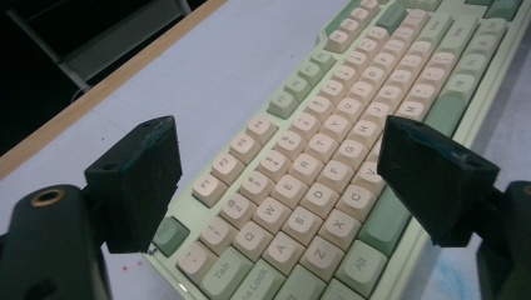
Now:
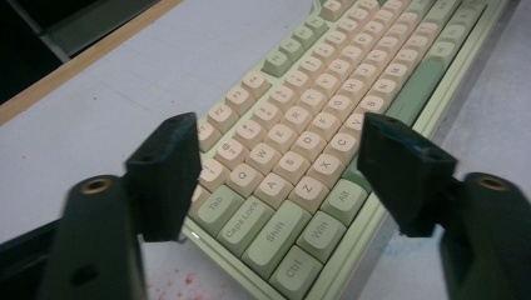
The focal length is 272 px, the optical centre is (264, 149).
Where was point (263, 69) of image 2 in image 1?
[269, 110]
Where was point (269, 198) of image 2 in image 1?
[279, 264]
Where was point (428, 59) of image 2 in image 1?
[446, 95]
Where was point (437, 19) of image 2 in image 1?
[453, 48]
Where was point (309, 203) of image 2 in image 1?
[323, 271]
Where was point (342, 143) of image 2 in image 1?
[356, 197]
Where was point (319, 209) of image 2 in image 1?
[334, 276]
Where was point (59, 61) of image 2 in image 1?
[76, 87]
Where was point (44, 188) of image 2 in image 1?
hidden
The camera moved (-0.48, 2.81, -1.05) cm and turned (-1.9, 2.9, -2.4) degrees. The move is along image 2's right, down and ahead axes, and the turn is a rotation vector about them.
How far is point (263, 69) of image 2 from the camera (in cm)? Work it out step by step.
Match in image 1: (269, 110)
Lens distortion: small
Without the rotation = (269, 110) rotated by (1.9, -2.9, 2.4) degrees = (257, 101)
Disparity in y = 101 - 69 = 32 px
Pixels from centre = 101 - 149 = -48 px
Depth = (focal length * move down - pixels from centre * move ahead) / disparity = (272 * 2.81 - (-48) * (-1.05)) / 32 = (764.32 - 50.4) / 32 = 713.92 / 32 = 22.3 cm
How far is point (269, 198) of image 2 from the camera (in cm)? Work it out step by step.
Match in image 1: (279, 264)
Lens distortion: small
Without the rotation = (279, 264) rotated by (1.9, -2.9, 2.4) degrees = (261, 254)
Disparity in y = 254 - 198 = 56 px
Pixels from centre = 254 - 149 = 105 px
Depth = (focal length * move down - pixels from centre * move ahead) / disparity = (272 * 2.81 - 105 * (-1.05)) / 56 = (764.32 - (-110.25)) / 56 = 874.57 / 56 = 15.6 cm
